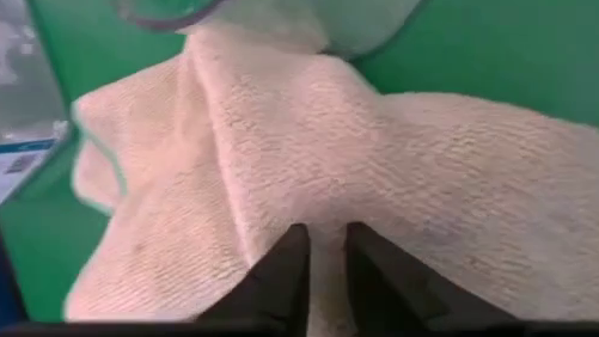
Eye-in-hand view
1. hey which is further back, the point at <501, 77> or the point at <73, 68>
Tell me briefly.
Looks like the point at <73, 68>.
2. hey which is further back, the point at <586, 32> or the point at <65, 178>
Tell me briefly.
Looks like the point at <65, 178>.
3. hey which is further back, the point at <315, 34> or the point at <68, 221>
Tell me briefly.
Looks like the point at <68, 221>.
4. How far does the point at <68, 221> sit from the point at <315, 34>, in inches? Answer in a sentence.
They're about 9.5 inches apart.
5. How far is it from the point at <586, 32> over to the point at <501, 77>, in inches? Tell me briefly.
Around 1.1 inches, point to point.
6. what depth is the point at <279, 250> at
Report lengths in inches. Tell me briefly.
About 3.4 inches from the camera.
7. How far from the point at <65, 178> is the point at <73, 68>, in inches? Tell me briefly.
Roughly 3.3 inches in a straight line.
